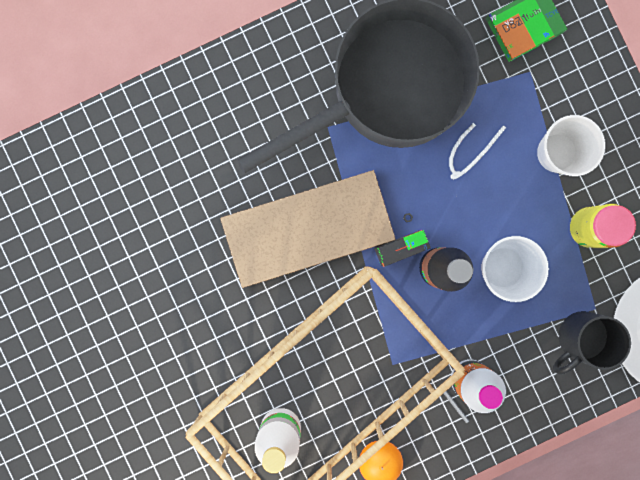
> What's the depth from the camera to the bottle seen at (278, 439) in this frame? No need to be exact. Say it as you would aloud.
one hundred thirty-three centimetres
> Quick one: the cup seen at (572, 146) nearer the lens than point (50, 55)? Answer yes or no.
yes
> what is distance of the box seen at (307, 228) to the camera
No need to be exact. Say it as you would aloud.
one hundred forty-eight centimetres
